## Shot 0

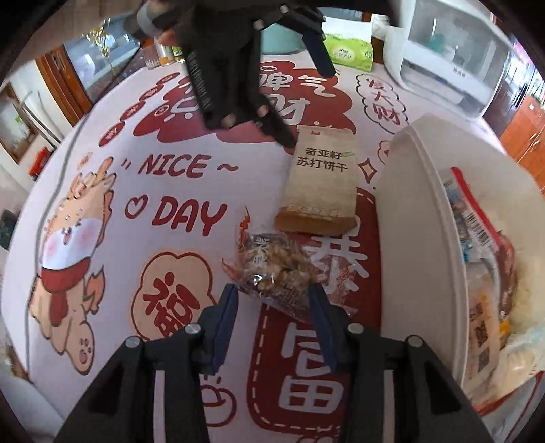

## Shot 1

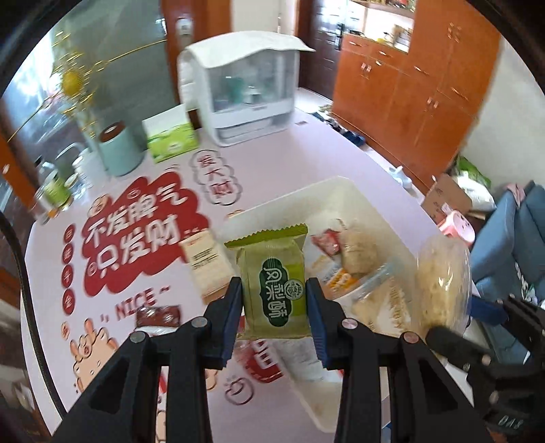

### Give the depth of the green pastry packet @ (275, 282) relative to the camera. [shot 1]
Its depth is about 0.112 m.

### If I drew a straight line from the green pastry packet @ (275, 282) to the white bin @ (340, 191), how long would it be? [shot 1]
About 0.297 m apart.

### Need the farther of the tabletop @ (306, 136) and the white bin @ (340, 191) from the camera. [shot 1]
The more distant is the tabletop.

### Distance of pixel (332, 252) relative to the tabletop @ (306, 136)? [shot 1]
0.391 m or so.

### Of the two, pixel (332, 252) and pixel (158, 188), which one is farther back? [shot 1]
pixel (158, 188)

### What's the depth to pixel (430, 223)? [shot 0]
Estimated at 0.085 m.

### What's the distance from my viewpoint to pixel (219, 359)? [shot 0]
Its depth is about 0.071 m.

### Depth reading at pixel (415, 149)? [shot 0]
That's 0.099 m.

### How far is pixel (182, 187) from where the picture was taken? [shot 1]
0.445 m.

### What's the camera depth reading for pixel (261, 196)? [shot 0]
0.176 m, roughly.

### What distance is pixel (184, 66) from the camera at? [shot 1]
Pixel (184, 66) sits about 0.379 m away.

